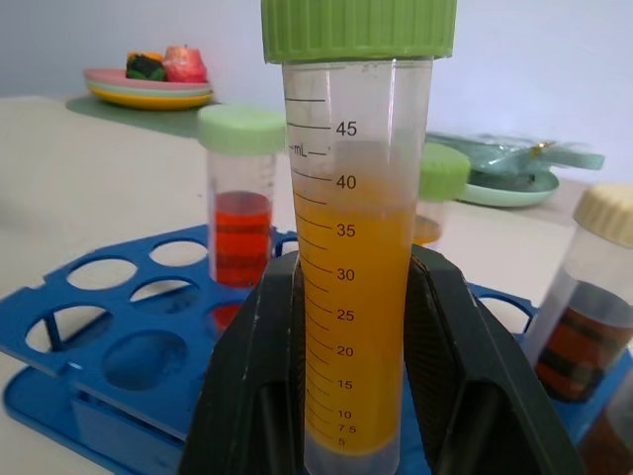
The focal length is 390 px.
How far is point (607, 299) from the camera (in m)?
0.131
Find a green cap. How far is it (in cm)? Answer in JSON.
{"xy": [302, 30], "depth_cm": 6.1}
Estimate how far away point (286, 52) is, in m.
0.064
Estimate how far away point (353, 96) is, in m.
0.065
